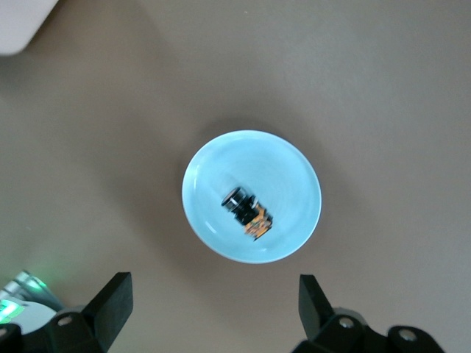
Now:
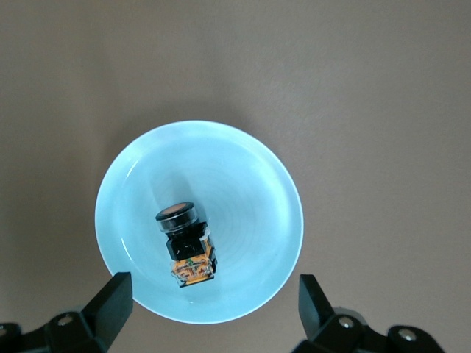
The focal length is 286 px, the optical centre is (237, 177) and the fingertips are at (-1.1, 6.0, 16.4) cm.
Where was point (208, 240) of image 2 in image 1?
[259, 205]
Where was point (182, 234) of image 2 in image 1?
[240, 208]
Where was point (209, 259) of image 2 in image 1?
[264, 217]
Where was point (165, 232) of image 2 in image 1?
[230, 210]
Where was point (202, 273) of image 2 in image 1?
[263, 227]
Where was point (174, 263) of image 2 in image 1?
[243, 228]
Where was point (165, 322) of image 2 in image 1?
[252, 266]
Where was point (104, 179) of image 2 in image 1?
[182, 194]
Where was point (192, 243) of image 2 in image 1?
[248, 211]
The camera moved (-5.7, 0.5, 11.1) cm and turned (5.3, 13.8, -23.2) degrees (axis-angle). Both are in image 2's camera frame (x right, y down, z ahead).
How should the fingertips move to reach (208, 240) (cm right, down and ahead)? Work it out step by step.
In image 1: (259, 205)
Lens distortion: small
With the camera's turn undone = (259, 205) rotated by (-5.3, -13.8, 23.2) degrees = (173, 225)
Disparity in x = 173 − 208 = -35 px
Pixels from centre = 173 − 237 = -64 px
Depth = (focal length × move right − pixels from centre × move ahead) ÷ disparity = (286 × (-5.7) − (-64) × 11.1) ÷ (-35) = (-1630.2 − (-710.4)) ÷ (-35) = -919.8 ÷ (-35) = 26.3 cm
Right of the camera = (x − centre x) × depth ÷ focal length = (208 − 237) × 26.3 ÷ 286 = -2.7 cm
Down from the camera = (y − centre y) × depth ÷ focal length = (240 − 177) × 26.3 ÷ 286 = 5.8 cm
From the fingertips = (right, down, depth) − fingertips = (-2.7, 5.8, 26.3) − (-1.1, 6.0, 16.4) = (-1.6, -0.2, 9.9) cm
Between the fingers? no
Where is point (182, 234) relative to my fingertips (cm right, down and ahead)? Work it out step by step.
In image 1: (240, 208)
Lens distortion: small
With the camera's turn undone = (240, 208) rotated by (-5.3, -13.8, 23.2) degrees = (153, 220)
Disparity in x = 153 − 182 = -29 px
Pixels from centre = 153 − 237 = -84 px
Depth = (focal length × move right − pixels from centre × move ahead) ÷ disparity = (286 × (-5.7) − (-84) × 11.1) ÷ (-29) = (-1630.2 − (-932.4)) ÷ (-29) = -697.8 ÷ (-29) = 24.1 cm
Right of the camera = (x − centre x) × depth ÷ focal length = (182 − 237) × 24.1 ÷ 286 = -4.6 cm
Down from the camera = (y − centre y) × depth ÷ focal length = (234 − 177) × 24.1 ÷ 286 = 4.8 cm
From the fingertips = (right, down, depth) − fingertips = (-4.6, 4.8, 24.1) − (-1.1, 6.0, 16.4) = (-3.5, -1.2, 7.7) cm
Between the fingers? no
